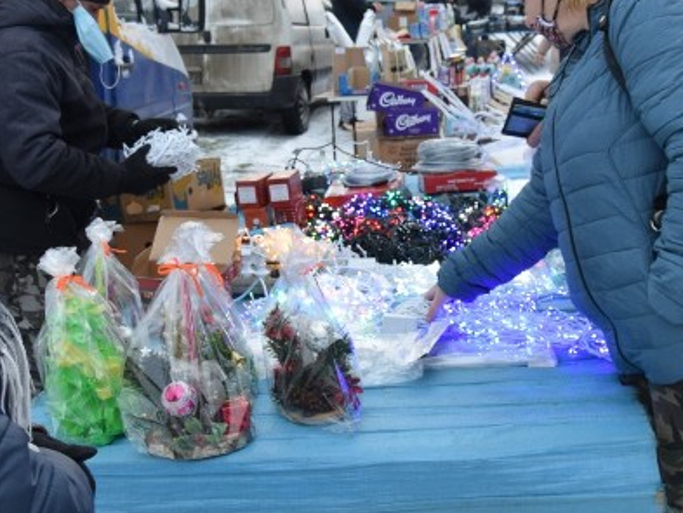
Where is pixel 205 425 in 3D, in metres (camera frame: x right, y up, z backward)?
(-0.29, -0.36, -2.11)

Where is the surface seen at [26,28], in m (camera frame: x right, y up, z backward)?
(-0.96, 0.70, -2.98)

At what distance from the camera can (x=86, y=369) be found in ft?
7.04

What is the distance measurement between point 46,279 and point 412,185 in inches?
58.3

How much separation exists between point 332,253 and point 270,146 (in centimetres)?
725

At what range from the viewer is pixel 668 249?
5.99ft

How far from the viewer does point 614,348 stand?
217 cm

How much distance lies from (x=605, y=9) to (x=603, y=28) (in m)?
0.04

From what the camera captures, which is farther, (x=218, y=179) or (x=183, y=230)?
(x=218, y=179)

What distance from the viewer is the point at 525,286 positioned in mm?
3005

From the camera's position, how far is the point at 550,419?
2.20m

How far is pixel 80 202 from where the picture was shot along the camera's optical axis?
3.31m

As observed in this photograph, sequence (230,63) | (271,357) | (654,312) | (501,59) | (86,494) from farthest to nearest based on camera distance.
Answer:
1. (501,59)
2. (230,63)
3. (271,357)
4. (654,312)
5. (86,494)

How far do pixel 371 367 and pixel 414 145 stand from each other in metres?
2.63

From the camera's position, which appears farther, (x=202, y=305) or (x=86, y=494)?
(x=202, y=305)

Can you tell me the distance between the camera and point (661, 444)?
2067 mm

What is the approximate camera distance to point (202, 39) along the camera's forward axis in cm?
1026

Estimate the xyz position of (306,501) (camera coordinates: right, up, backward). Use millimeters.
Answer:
(-70, -511, -2047)

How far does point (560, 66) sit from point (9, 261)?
1970 mm

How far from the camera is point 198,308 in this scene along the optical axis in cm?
218

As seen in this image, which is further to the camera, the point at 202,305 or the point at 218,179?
the point at 218,179

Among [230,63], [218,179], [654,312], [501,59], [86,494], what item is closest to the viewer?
[86,494]

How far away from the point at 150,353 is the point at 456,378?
0.78 metres
